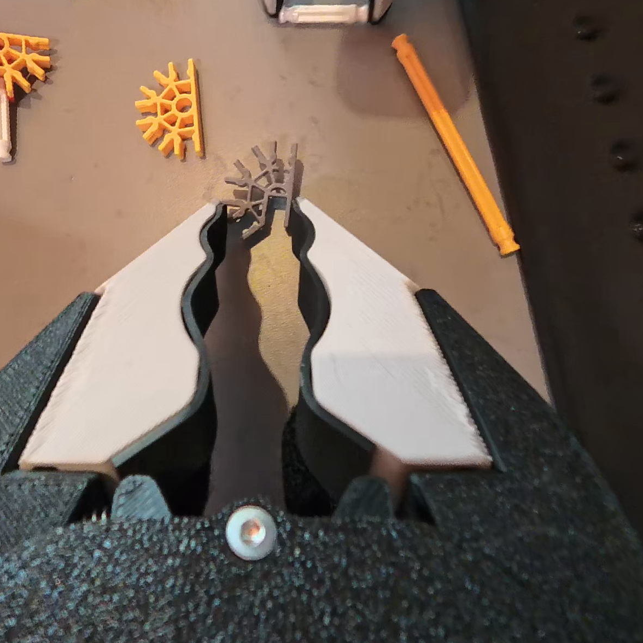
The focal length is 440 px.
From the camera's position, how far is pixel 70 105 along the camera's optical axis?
0.498 ft

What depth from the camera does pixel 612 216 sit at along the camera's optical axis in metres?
0.137

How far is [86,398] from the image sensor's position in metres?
0.070

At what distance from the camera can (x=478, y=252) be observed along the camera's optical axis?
15.6cm

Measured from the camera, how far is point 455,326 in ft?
0.300

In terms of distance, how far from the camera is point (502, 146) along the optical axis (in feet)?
0.494

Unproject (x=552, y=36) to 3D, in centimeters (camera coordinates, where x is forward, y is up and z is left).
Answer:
(13.9, 9.2, -7.3)

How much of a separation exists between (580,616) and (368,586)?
24mm

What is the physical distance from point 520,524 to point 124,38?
0.195m

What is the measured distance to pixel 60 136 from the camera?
15.1cm

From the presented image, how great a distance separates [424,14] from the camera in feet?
0.514

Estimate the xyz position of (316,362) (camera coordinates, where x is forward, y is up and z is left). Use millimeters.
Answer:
(81, -6, 2)

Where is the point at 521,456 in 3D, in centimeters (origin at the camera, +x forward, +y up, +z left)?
(7.2, -1.8, -2.8)

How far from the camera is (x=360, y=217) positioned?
15.5 cm

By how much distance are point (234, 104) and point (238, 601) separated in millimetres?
154
